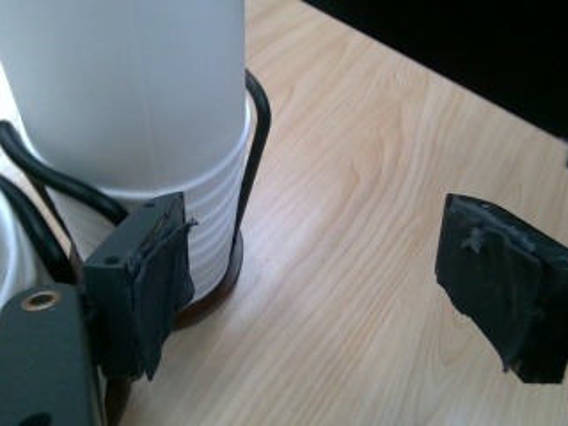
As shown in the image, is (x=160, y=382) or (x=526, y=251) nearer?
(x=526, y=251)

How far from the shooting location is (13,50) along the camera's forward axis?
0.10 m

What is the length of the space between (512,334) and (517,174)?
347mm

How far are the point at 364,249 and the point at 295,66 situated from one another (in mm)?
220

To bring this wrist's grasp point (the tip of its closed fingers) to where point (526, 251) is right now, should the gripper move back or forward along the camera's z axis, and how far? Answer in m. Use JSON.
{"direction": "back", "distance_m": 0.037}

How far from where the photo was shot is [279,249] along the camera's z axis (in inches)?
10.82

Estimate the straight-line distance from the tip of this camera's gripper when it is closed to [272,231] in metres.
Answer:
0.17

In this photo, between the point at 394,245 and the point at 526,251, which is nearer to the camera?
the point at 526,251

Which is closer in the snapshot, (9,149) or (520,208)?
(9,149)

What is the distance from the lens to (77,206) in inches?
5.24

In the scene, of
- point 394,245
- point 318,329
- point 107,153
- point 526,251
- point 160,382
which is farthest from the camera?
point 394,245

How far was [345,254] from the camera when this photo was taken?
283mm

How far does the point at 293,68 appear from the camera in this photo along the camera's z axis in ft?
1.32

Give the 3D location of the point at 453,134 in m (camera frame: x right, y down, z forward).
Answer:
(0.168, -0.079, 0.386)

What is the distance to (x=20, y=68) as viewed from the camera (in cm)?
10.6

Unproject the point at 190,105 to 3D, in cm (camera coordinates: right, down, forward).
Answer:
(-2.9, -3.4, 12.0)

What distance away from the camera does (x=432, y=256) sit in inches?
11.66

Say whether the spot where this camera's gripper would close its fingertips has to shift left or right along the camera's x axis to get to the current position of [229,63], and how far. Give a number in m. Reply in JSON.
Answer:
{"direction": "left", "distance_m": 0.025}

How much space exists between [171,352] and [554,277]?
0.665 feet

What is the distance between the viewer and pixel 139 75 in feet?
0.35

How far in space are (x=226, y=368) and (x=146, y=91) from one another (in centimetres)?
16.9

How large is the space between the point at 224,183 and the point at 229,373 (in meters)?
0.12

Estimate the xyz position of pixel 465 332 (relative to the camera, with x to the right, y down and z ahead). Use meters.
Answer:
(0.124, 0.082, 0.265)

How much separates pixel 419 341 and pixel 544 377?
0.19 m

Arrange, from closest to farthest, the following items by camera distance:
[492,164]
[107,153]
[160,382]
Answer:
1. [107,153]
2. [160,382]
3. [492,164]

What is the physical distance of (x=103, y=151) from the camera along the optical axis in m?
0.12

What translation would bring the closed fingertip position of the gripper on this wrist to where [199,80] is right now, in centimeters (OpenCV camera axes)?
(-3.3, -4.2, 0.4)
